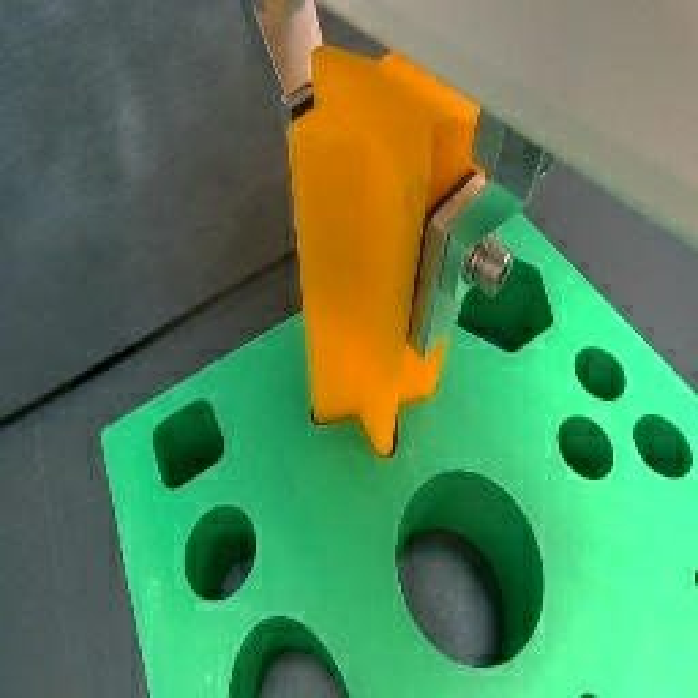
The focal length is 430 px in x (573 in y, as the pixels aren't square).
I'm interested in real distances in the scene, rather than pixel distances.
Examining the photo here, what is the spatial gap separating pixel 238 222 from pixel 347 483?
0.158m

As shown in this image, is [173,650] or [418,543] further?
[418,543]

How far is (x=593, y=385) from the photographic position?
8.03 inches

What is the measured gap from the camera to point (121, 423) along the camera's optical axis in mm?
183

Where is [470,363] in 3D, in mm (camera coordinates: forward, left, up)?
(192, -58, -4)

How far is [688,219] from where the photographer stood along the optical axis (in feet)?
0.201

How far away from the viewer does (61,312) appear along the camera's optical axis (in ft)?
0.782

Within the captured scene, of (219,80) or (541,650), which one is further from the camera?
(219,80)

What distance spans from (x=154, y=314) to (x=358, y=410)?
5.86 inches

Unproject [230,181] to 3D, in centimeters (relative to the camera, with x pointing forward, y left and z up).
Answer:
(26.6, 6.9, 8.0)

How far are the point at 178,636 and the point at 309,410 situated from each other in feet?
0.258

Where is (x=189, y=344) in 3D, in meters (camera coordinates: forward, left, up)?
(0.262, 0.093, 0.003)

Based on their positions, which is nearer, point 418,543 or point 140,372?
point 418,543

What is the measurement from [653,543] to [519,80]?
14.6 cm

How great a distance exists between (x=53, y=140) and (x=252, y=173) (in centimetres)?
10.8

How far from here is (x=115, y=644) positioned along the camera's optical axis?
0.612ft

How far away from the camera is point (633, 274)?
0.284 metres

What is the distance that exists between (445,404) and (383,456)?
33mm

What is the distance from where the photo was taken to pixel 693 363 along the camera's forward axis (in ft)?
0.817

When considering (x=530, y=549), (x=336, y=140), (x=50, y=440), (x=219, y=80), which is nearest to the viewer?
(x=336, y=140)

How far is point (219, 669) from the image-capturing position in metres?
0.139

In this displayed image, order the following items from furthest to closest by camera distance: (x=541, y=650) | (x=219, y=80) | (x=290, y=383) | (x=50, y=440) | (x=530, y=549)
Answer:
(x=219, y=80) > (x=50, y=440) > (x=290, y=383) > (x=530, y=549) > (x=541, y=650)

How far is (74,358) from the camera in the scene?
0.798 feet
